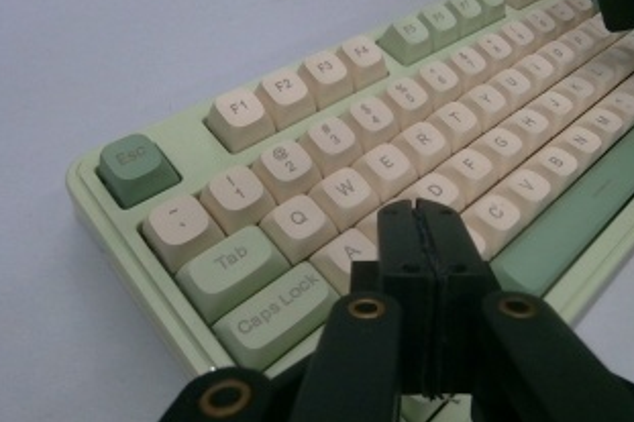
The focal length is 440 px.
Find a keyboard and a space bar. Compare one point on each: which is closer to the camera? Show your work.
Keyboard: at (506, 113), depth ≈ 18.2 cm
Space bar: at (537, 257), depth ≈ 14.0 cm
Depths: 14.0 < 18.2
Closer to the camera: space bar
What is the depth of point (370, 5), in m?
0.272
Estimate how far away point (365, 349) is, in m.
0.059
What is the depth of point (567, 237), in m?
0.146
